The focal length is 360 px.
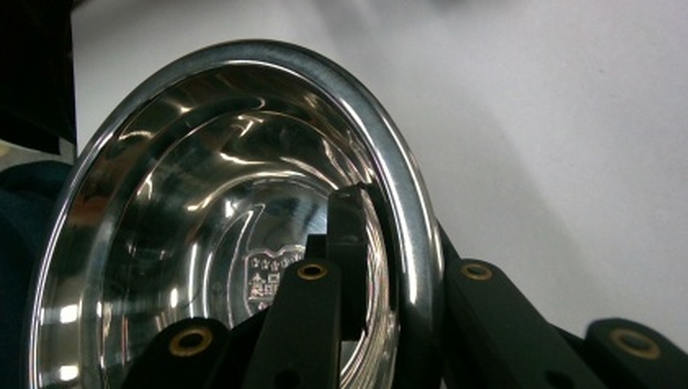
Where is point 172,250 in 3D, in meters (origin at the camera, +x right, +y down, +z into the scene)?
(-0.074, 0.024, 0.153)

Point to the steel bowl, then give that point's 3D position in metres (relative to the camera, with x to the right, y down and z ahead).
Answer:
(244, 162), at (-0.042, -0.013, 0.148)

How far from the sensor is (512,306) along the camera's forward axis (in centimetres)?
6.0

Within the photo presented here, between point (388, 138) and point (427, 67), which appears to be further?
point (427, 67)

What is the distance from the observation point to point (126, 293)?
0.472 ft

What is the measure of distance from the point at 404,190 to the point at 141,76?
19.7 centimetres

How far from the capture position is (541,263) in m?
0.11

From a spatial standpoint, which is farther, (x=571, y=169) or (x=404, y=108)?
(x=404, y=108)

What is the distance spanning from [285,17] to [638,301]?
17.9 cm

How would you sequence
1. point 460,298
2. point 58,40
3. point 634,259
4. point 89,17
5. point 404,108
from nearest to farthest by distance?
1. point 460,298
2. point 634,259
3. point 404,108
4. point 89,17
5. point 58,40

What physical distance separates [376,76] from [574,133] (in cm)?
7.5

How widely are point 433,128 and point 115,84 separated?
0.641ft

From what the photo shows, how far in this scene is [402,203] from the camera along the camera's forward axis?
7.4 cm

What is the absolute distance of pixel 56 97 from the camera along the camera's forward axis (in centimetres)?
29.1

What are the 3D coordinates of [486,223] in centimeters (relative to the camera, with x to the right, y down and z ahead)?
(4.7, 0.9, 11.6)

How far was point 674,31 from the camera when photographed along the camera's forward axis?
0.363ft

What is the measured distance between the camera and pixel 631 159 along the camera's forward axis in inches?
4.16

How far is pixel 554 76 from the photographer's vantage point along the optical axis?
0.395 feet
